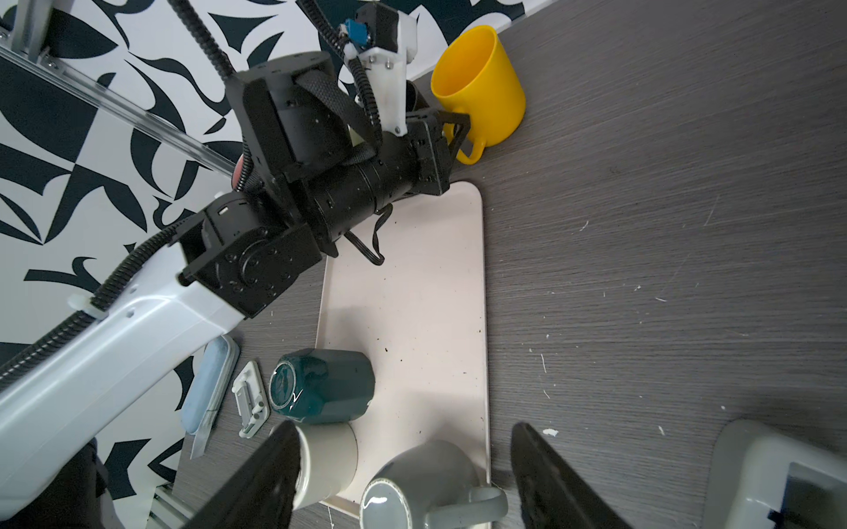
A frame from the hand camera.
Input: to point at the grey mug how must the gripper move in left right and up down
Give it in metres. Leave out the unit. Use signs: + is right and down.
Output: +0.019, +0.172
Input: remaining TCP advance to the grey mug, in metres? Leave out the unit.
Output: 0.076
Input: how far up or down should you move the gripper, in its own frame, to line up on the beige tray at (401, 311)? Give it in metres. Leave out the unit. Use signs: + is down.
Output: +0.143
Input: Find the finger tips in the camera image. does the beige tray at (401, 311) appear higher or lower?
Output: higher
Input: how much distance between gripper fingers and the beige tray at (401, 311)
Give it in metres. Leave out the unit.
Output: 0.306
